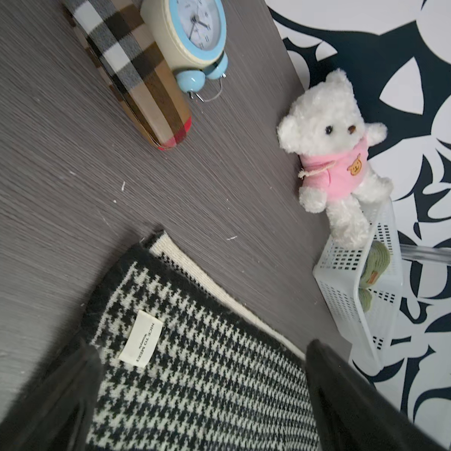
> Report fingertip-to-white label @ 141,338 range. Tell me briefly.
Roughly 217 millimetres.
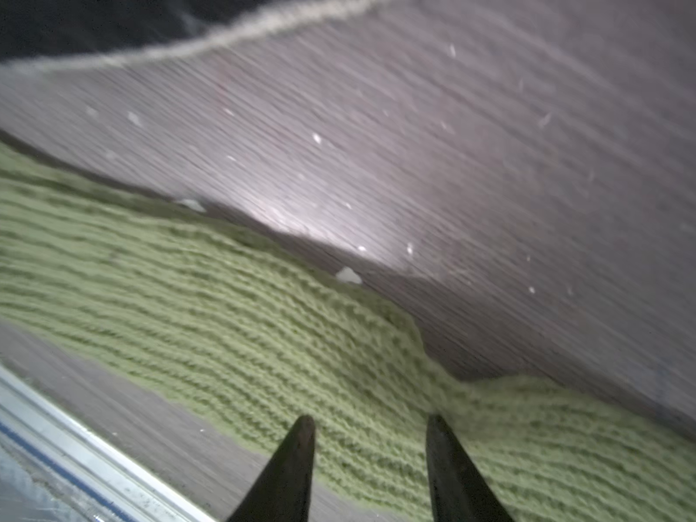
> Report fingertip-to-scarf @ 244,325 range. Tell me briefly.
Roughly 69 millimetres.
